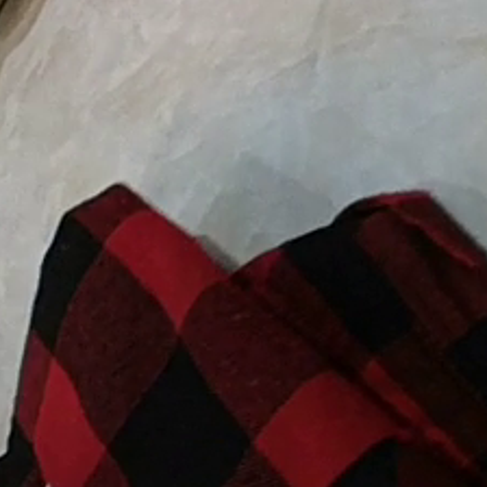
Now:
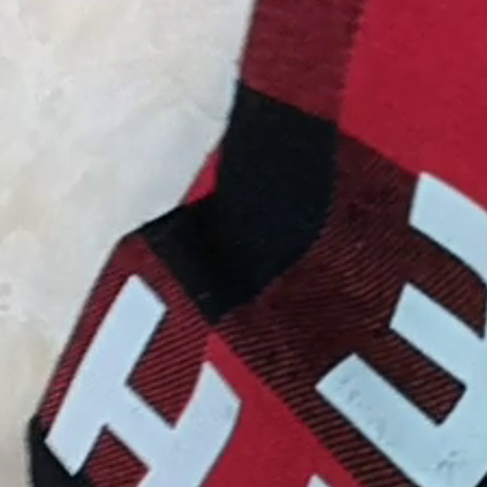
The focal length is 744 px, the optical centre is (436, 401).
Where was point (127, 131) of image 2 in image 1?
hidden
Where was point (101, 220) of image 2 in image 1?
hidden
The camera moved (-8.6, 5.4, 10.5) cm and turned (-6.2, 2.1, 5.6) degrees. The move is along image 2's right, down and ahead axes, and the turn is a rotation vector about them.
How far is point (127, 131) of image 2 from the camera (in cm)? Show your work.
In image 1: hidden, so can't triangulate
Depth ≈ 15.4 cm
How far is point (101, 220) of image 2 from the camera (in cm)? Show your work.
In image 1: hidden, so can't triangulate
Depth ≈ 15.7 cm
